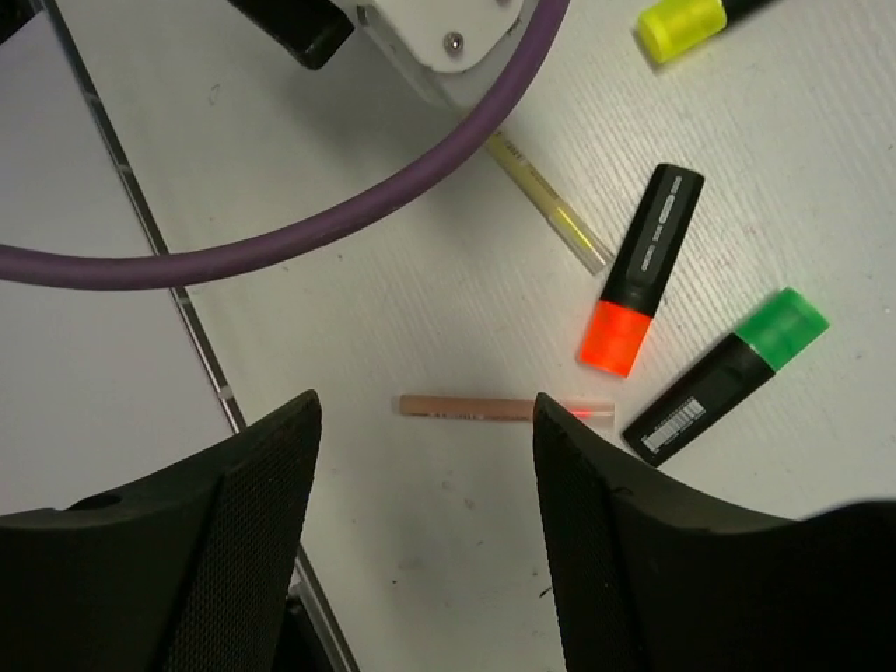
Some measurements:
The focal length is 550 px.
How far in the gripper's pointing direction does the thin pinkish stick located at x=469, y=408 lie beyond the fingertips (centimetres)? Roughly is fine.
8 centimetres.

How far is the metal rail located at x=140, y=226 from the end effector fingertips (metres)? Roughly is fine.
0.29 metres.

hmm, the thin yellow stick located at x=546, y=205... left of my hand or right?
Right.

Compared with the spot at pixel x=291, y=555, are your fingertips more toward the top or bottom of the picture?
Top.

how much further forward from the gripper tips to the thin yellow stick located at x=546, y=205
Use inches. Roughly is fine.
6 inches.

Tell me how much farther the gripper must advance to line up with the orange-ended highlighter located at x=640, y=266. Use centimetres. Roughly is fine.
12 centimetres.

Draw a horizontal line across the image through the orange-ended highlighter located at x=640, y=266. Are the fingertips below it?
Yep.

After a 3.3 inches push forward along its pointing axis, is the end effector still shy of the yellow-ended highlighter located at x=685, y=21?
Yep.

